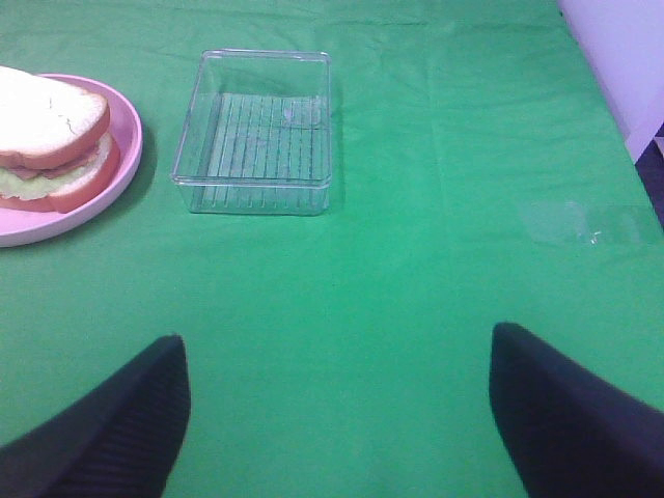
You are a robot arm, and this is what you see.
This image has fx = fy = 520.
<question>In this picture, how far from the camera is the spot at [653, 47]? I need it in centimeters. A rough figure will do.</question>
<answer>54cm</answer>
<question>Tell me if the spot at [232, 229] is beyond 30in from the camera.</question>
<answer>no</answer>
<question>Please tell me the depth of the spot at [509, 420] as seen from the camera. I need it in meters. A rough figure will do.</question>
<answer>0.11m</answer>
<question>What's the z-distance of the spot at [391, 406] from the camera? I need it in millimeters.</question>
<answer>357mm</answer>
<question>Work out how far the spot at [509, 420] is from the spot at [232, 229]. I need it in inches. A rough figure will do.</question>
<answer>14in</answer>
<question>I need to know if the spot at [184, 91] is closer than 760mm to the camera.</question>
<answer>yes</answer>
